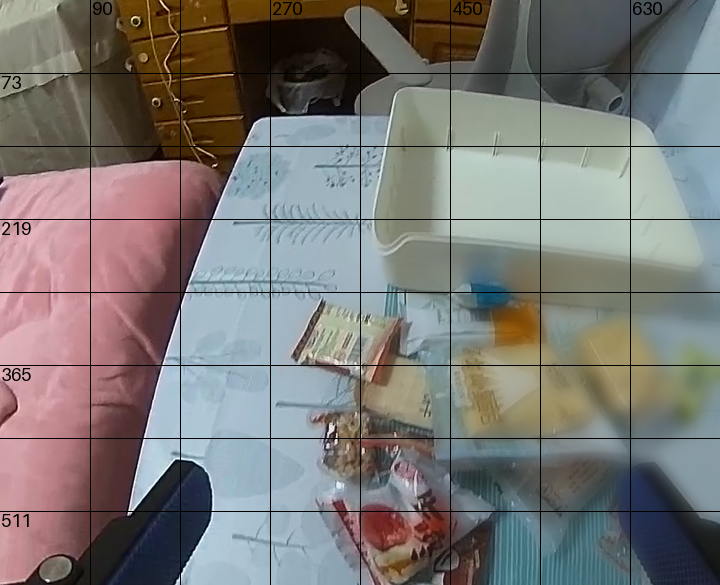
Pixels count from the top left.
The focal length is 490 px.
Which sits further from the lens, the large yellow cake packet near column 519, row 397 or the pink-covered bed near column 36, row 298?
The pink-covered bed lies farther out.
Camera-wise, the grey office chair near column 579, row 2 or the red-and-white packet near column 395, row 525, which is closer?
Should be the red-and-white packet.
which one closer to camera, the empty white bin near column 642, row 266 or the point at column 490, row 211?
It's the empty white bin near column 642, row 266.
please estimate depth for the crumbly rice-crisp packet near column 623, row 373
Approximately 0.351 metres.
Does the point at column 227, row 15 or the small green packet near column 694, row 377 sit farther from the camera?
The point at column 227, row 15 is farther.
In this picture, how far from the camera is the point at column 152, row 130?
That's 1.622 metres.
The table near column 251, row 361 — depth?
Roughly 0.446 metres.
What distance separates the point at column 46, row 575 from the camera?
It's about 0.064 metres away.
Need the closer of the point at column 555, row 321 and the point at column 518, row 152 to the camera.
The point at column 555, row 321 is nearer the lens.
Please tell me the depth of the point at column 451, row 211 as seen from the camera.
That's 0.545 metres.
